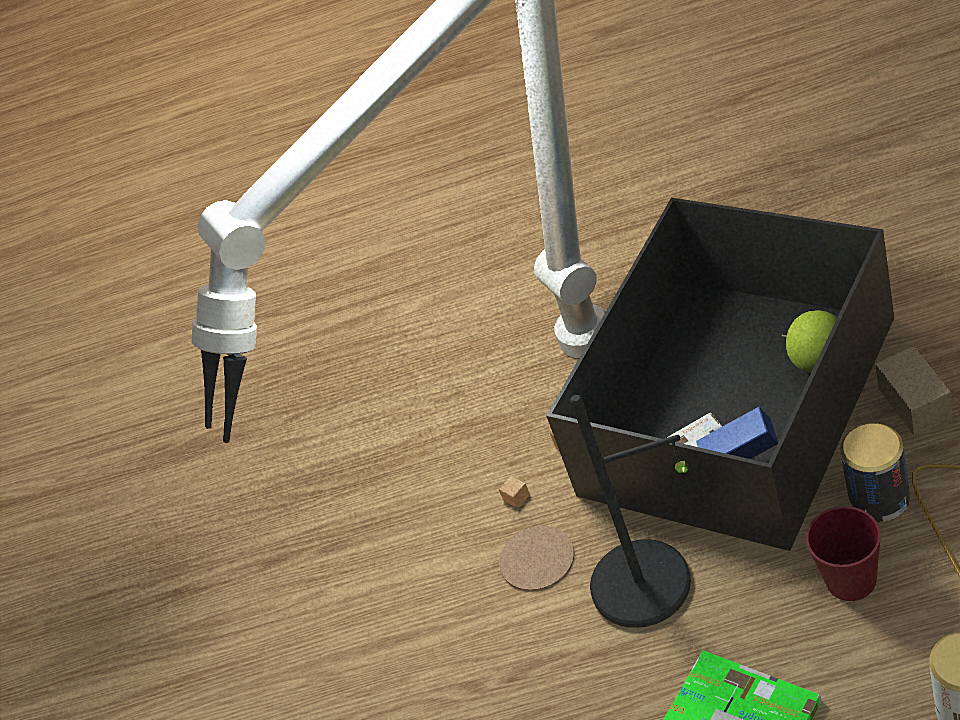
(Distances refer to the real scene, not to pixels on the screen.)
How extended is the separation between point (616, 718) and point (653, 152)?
1.000m

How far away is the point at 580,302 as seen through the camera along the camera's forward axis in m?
2.267

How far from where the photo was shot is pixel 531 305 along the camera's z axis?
2.441m

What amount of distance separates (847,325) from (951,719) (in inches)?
20.33

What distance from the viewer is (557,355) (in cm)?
235.9

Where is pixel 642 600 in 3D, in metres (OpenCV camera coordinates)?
(0.200, 0.296, 2.027)

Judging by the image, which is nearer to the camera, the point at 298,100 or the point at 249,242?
the point at 249,242

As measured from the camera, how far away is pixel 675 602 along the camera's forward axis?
6.601 ft

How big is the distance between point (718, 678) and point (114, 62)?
186.6cm

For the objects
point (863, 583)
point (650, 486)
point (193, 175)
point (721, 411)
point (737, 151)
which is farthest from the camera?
point (193, 175)

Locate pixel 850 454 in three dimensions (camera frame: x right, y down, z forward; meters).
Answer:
(0.444, 0.113, 1.970)

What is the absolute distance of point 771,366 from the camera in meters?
2.235

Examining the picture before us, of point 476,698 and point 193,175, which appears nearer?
point 476,698

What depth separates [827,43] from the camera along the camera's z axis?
8.718 ft

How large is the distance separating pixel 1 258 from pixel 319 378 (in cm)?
75.1

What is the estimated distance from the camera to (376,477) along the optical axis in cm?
229.7

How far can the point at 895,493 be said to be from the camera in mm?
1987
